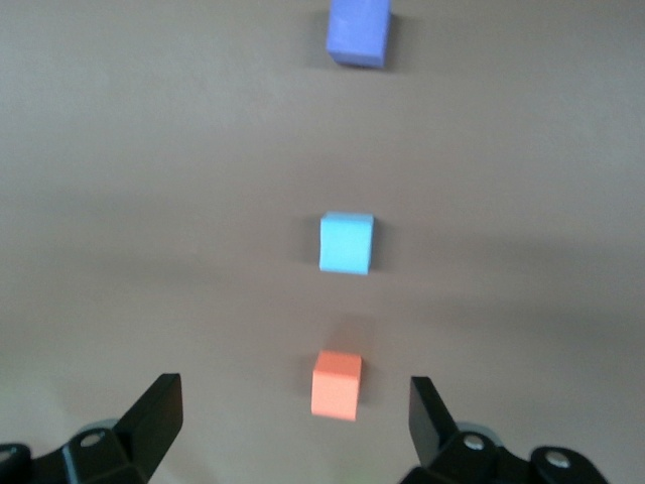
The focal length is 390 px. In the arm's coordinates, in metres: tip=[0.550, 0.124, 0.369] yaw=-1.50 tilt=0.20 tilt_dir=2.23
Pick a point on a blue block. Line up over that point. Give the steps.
Blue block: pixel (346, 242)
Spot straight below the gripper: (357, 235)
Gap right in the image ≈ -0.014 m
Gap up in the image ≈ -0.009 m
Image right, in the arm's axes = (cos(yaw), sin(yaw)) = (cos(-1.50), sin(-1.50)) = (0.071, -0.997)
Image up, in the arm's axes = (-sin(yaw), cos(yaw)) = (0.997, 0.071)
Move = gap right × image right + gap up × image up = -0.014 × (0.071, -0.997) + (-0.009) × (0.997, 0.071) = (-0.010, 0.013) m
New position = tip + move = (0.550, 0.124) + (-0.010, 0.013) = (0.540, 0.137) m
Distance to move = √((-0.010)² + 0.013²) = 0.016 m
Lined up before moving (within 0.02 m)? 0.016 < 0.02, so yes
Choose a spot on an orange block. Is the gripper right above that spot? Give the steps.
Orange block: pixel (337, 384)
Spot straight below the gripper: (357, 235)
Gap right in the image ≈ -0.027 m
Gap up in the image ≈ -0.207 m
Image right, in the arm's axes = (cos(yaw), sin(yaw)) = (cos(-1.50), sin(-1.50)) = (0.071, -0.997)
Image up, in the arm's axes = (-sin(yaw), cos(yaw)) = (0.997, 0.071)
Move = gap right × image right + gap up × image up = -0.027 × (0.071, -0.997) + (-0.207) × (0.997, 0.071) = (-0.208, 0.012) m
New position = tip + move = (0.550, 0.124) + (-0.208, 0.012) = (0.342, 0.136) m
Distance to move = √((-0.208)² + 0.012²) = 0.208 m
Lined up (within 0.02 m)? 0.208 ≥ 0.02, so no
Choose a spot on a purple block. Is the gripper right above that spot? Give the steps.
Purple block: pixel (358, 30)
Spot straight below the gripper: (357, 235)
Gap right in the image ≈ 0.001 m
Gap up in the image ≈ 0.220 m
Image right, in the arm's axes = (cos(yaw), sin(yaw)) = (cos(-1.50), sin(-1.50)) = (0.071, -0.997)
Image up, in the arm's axes = (-sin(yaw), cos(yaw)) = (0.997, 0.071)
Move = gap right × image right + gap up × image up = 0.001 × (0.071, -0.997) + 0.220 × (0.997, 0.071) = (0.219, 0.015) m
New position = tip + move = (0.550, 0.124) + (0.219, 0.015) = (0.769, 0.139) m
Distance to move = √(0.219² + 0.015²) = 0.220 m
Lined up (within 0.02 m)? 0.220 ≥ 0.02, so no
